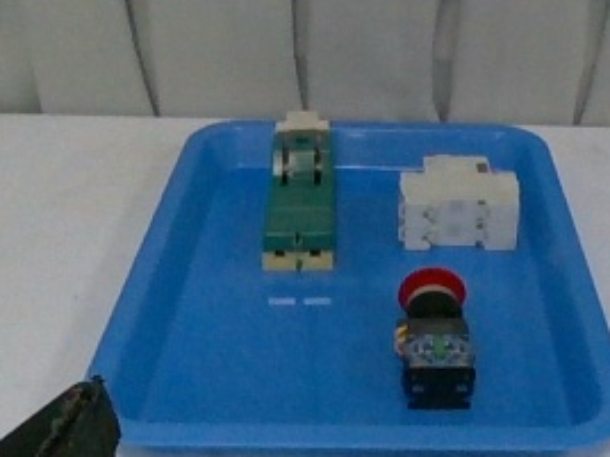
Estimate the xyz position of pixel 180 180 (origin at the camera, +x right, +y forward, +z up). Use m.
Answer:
(-0.080, 0.606, 0.032)

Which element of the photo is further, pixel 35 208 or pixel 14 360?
pixel 35 208

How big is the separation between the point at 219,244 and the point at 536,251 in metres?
0.20

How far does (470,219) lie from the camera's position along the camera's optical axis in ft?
1.90

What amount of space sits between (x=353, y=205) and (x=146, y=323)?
0.19 m

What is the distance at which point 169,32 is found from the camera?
69.2 cm

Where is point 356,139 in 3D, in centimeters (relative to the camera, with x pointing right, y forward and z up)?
(4.0, 68.4, 6.7)

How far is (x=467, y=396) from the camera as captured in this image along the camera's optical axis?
455 millimetres

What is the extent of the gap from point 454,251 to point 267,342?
0.14 metres

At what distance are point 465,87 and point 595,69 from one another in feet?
0.34

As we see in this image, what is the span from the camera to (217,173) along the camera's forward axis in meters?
0.66

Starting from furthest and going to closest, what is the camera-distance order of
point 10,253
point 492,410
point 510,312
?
point 10,253 > point 510,312 > point 492,410

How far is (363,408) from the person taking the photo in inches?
18.41

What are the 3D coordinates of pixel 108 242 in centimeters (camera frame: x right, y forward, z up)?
(-12.7, 60.5, -0.9)

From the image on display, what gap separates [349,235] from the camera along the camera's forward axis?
1.978 feet

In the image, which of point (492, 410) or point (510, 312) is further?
point (510, 312)

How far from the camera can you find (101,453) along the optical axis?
0.330 ft

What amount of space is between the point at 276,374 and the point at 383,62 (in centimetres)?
29.3

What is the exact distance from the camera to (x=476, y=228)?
1.905ft

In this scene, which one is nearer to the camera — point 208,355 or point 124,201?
point 208,355

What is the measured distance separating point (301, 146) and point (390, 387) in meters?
0.21

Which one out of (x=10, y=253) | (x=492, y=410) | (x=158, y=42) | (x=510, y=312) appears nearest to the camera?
(x=492, y=410)

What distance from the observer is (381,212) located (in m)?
0.63
